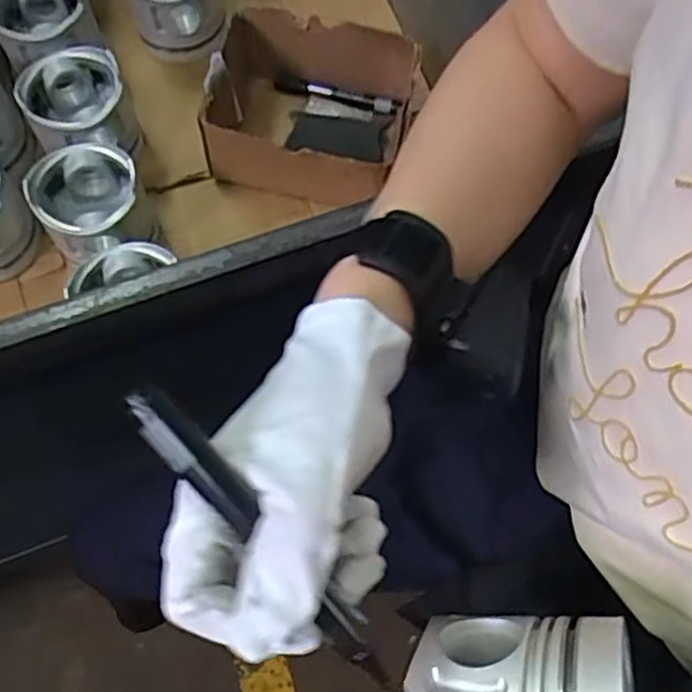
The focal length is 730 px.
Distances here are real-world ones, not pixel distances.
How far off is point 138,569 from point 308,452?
1.243 ft

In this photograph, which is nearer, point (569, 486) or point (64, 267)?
point (569, 486)

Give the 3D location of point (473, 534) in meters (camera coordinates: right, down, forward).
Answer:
(0.087, 0.129, 0.484)

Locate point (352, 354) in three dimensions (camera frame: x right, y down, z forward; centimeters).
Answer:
(0.2, 0.4, 27.4)

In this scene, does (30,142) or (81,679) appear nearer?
(30,142)

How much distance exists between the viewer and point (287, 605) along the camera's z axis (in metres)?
0.219

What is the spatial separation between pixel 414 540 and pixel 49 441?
305 millimetres

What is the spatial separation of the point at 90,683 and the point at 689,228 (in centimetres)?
98.4

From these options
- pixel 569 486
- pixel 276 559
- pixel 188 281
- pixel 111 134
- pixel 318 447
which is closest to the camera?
pixel 276 559

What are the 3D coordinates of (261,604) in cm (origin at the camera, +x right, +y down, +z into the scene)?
(-2.7, 8.1, 22.0)

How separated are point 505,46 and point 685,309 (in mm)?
197

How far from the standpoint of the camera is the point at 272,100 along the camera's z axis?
86.2 cm

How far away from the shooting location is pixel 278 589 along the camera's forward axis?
0.219 metres

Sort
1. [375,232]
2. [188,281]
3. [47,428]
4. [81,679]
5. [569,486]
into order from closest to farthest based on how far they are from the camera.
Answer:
[375,232]
[569,486]
[188,281]
[47,428]
[81,679]

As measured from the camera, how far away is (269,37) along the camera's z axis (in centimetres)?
79.9

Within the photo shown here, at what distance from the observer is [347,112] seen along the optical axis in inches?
34.00

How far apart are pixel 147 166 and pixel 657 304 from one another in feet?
2.334

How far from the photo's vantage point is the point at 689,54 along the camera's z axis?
0.802ft

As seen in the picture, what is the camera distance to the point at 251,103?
84.6cm

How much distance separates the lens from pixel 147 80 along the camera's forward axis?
0.878 meters

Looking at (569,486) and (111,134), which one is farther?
(111,134)

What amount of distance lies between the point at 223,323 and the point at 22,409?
16.0 centimetres

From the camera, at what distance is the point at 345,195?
0.794 metres
